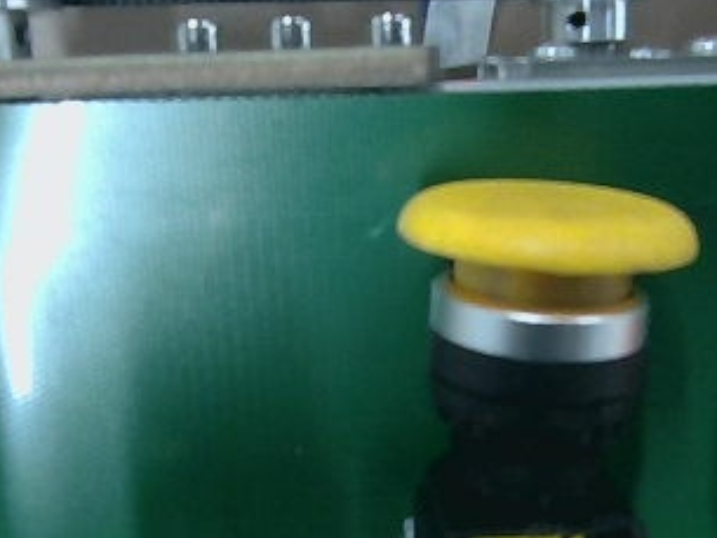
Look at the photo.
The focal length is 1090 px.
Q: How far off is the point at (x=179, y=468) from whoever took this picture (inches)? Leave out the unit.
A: 6.5
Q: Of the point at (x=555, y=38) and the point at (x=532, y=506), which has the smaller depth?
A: point at (x=532, y=506)
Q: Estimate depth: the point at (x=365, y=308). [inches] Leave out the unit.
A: 6.4
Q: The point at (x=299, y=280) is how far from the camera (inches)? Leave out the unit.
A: 6.4
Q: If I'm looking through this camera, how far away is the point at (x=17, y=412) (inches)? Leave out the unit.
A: 6.4
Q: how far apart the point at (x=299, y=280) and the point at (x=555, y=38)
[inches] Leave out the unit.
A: 2.6
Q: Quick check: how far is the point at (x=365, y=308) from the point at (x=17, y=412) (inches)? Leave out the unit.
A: 2.1
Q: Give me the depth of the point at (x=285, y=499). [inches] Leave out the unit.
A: 6.6
